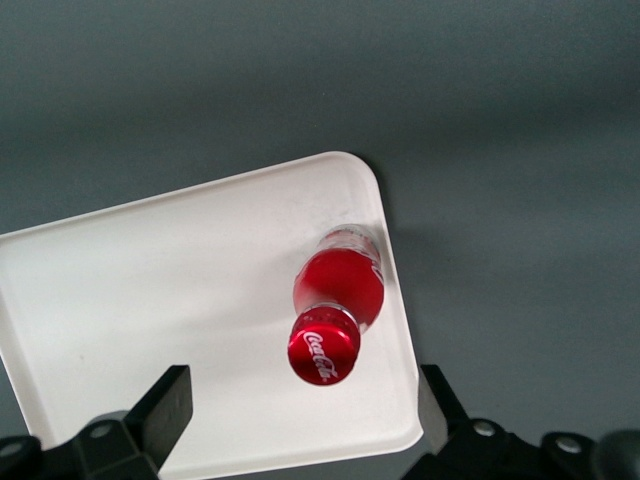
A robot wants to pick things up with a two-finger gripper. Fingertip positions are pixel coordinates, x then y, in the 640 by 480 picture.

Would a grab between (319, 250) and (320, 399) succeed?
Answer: Yes

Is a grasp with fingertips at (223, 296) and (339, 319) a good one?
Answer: No

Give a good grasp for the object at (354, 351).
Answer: [[274, 318], [380, 337]]

